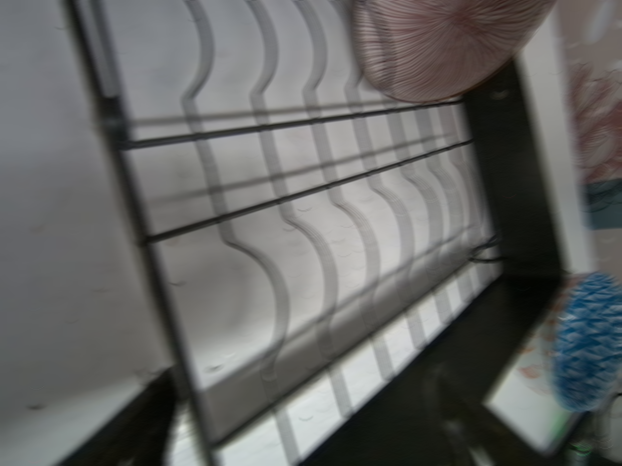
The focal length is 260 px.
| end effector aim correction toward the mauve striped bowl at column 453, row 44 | right 11cm, then up 11cm |
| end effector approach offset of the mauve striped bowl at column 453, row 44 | 17cm |
